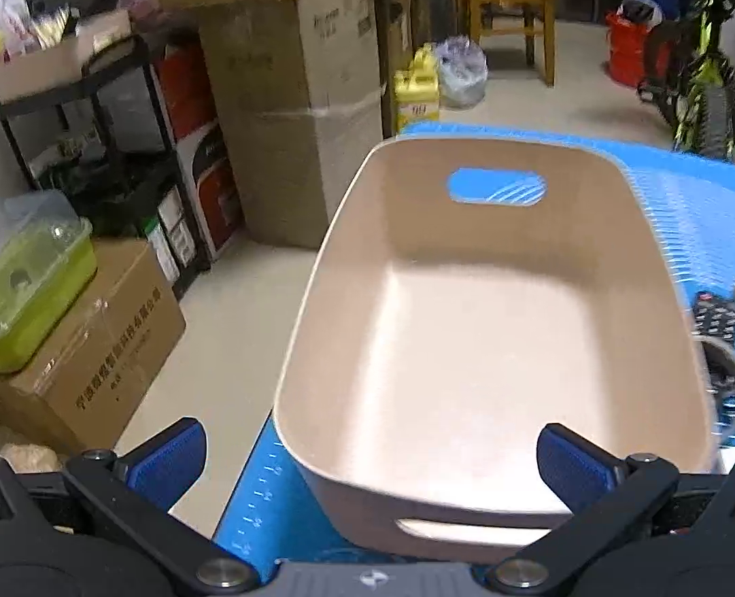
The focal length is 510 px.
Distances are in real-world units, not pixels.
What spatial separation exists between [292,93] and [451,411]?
0.836m

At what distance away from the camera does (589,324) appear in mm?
378

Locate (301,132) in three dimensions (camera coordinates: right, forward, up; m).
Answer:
(-0.141, 1.032, 0.355)

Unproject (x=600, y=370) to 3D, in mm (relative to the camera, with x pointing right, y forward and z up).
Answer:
(171, 342, -53)

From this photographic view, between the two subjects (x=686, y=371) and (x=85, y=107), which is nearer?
(x=686, y=371)

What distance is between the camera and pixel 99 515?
71mm

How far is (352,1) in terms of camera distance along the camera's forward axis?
3.317 ft

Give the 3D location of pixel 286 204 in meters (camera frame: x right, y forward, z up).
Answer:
(-0.193, 1.182, 0.225)

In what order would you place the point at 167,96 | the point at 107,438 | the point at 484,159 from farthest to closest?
the point at 167,96
the point at 107,438
the point at 484,159

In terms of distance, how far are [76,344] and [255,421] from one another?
35.6cm

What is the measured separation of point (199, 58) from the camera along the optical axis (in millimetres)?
1004

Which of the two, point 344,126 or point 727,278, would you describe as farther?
point 344,126

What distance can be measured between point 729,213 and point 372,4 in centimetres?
101.2

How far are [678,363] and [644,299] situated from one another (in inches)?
2.87

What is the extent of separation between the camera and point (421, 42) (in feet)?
6.157

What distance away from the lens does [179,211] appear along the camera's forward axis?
1121 mm

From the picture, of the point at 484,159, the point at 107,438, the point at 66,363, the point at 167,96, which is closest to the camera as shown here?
the point at 484,159

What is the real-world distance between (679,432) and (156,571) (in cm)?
24.0

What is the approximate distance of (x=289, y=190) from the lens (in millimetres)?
1148

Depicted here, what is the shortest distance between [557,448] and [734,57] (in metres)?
1.903

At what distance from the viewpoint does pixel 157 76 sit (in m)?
0.924

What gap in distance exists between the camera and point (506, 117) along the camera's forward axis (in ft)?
5.796

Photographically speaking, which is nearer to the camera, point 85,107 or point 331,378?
point 331,378
